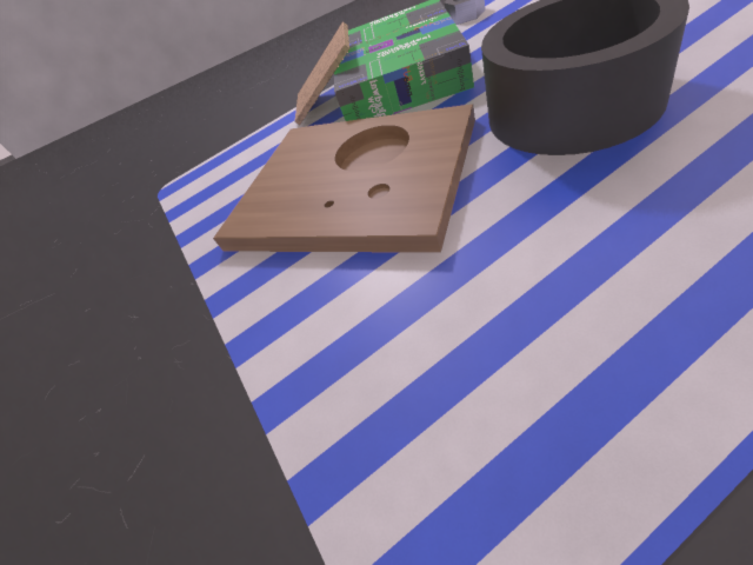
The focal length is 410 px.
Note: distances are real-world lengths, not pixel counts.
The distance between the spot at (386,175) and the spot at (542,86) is 0.093 meters.
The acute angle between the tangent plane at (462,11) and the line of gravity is 0°.
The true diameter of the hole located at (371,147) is 0.052 meters.
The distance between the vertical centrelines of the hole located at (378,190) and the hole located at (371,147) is 0.050 meters.
